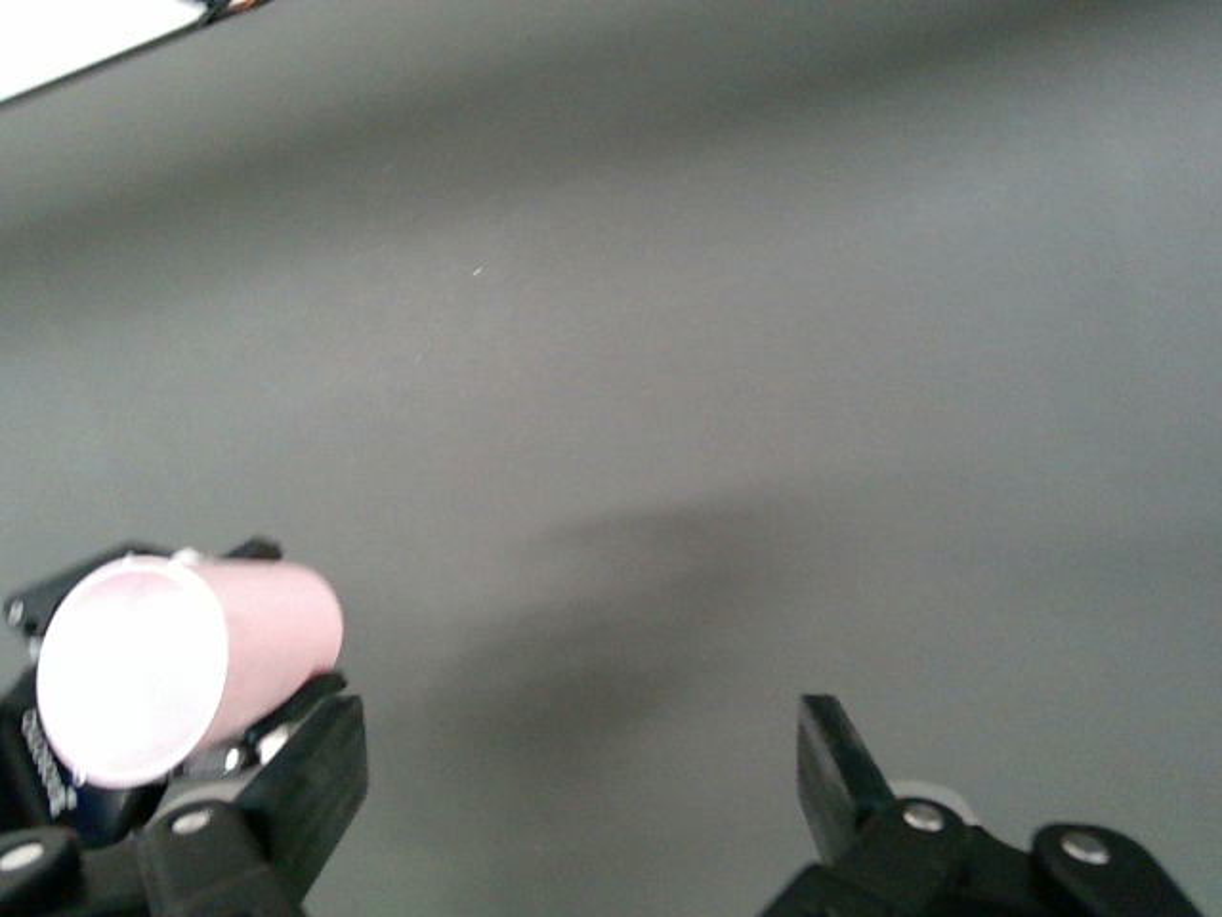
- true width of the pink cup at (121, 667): 7.6 centimeters.
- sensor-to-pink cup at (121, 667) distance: 26.9 centimeters.
